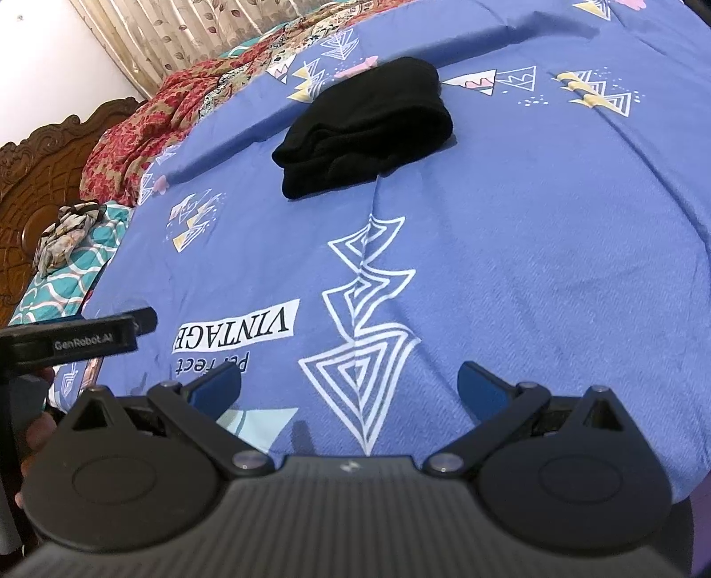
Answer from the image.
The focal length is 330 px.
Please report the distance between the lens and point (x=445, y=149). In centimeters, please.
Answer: 30.1 cm
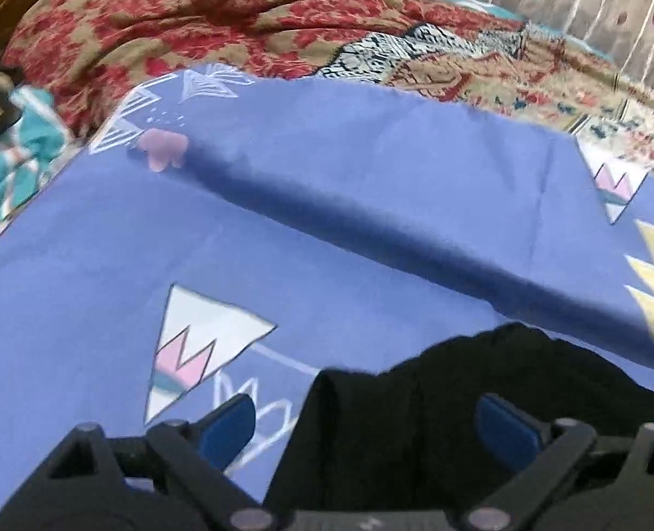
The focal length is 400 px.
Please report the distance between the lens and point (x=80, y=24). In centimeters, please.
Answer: 39.5 cm
